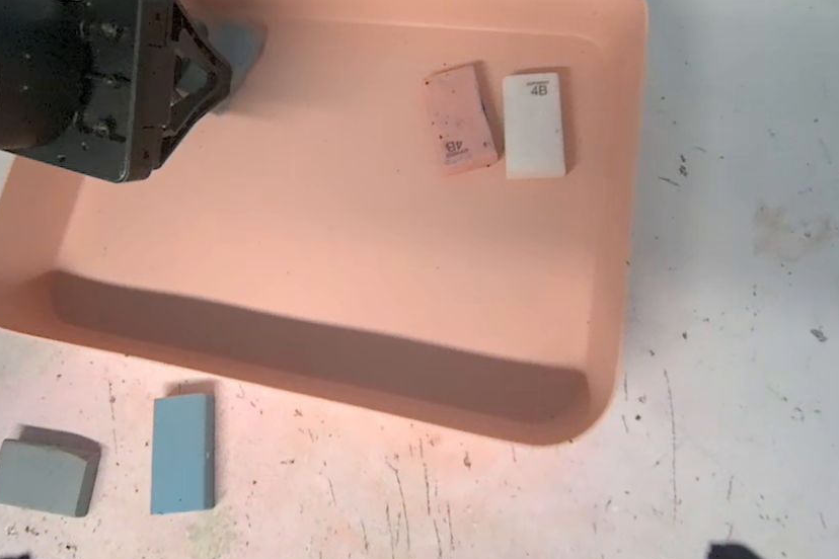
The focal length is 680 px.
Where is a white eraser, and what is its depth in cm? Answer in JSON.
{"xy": [534, 122], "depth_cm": 31.0}
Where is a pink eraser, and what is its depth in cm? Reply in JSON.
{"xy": [457, 118], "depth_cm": 32.1}
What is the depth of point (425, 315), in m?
0.297
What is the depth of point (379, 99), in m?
0.338
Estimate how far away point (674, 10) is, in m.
0.322
